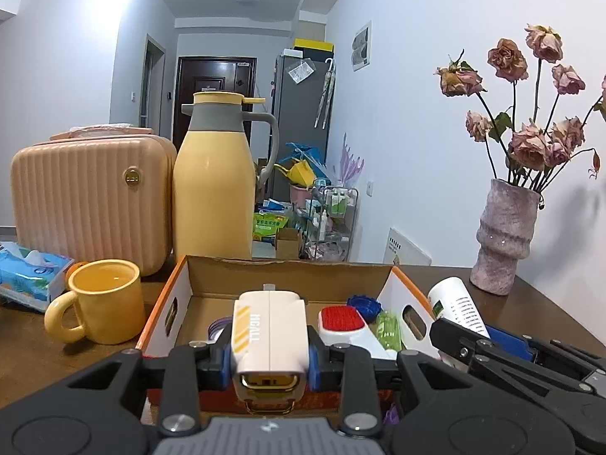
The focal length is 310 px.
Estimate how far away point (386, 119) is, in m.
1.602
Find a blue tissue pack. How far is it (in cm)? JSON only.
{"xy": [20, 275], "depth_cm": 34.4}
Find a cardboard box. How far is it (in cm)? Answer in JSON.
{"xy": [287, 242], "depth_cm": 221.1}
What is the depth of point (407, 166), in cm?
139.7
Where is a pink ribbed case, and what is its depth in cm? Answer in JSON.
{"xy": [76, 205], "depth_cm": 42.9}
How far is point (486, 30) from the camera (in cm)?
67.7
